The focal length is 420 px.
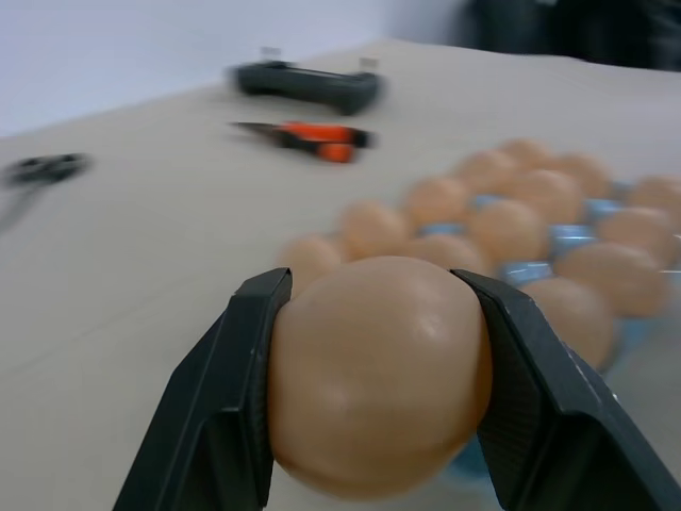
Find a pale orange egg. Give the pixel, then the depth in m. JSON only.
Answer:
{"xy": [375, 379], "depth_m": 0.066}

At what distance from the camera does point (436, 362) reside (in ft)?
0.225

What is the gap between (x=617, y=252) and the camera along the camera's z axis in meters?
0.180

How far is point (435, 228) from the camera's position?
0.231 metres

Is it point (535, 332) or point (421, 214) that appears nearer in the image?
point (535, 332)

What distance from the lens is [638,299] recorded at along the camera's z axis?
16.7 cm

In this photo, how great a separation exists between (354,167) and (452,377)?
1.141 feet

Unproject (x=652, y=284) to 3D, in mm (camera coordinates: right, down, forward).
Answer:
(126, 11, 167)

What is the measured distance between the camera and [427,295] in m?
0.075

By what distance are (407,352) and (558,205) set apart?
0.656 feet

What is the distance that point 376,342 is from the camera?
6.9 centimetres

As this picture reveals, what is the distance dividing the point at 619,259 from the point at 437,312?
5.68 inches

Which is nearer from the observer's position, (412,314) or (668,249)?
(412,314)

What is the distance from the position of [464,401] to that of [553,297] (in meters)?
0.121

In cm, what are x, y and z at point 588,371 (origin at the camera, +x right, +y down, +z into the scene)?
(3.8, 1.7, 6.3)

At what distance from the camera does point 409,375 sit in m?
0.067

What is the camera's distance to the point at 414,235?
232mm

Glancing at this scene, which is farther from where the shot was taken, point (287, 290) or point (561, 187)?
point (561, 187)
